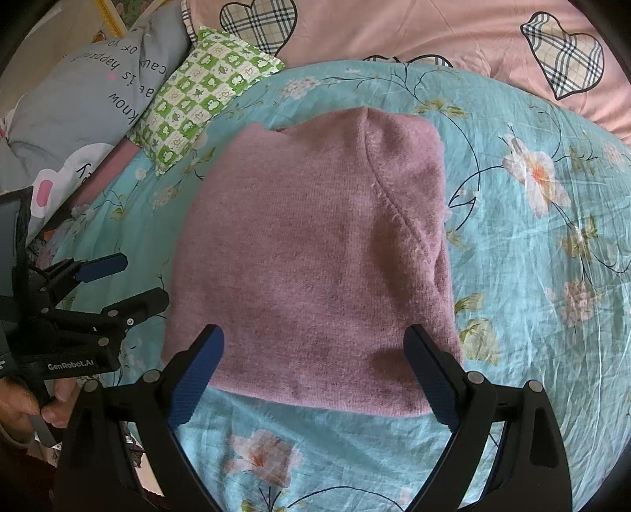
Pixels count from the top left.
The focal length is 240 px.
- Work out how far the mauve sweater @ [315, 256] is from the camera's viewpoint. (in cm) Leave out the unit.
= 15.7
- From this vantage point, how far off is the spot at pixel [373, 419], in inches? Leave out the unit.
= 5.8
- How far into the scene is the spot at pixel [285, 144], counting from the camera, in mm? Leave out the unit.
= 229
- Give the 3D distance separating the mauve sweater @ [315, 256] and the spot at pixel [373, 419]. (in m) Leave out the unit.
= 0.127
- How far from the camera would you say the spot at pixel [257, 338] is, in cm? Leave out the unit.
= 15.0
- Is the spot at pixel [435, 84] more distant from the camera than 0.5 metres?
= No.
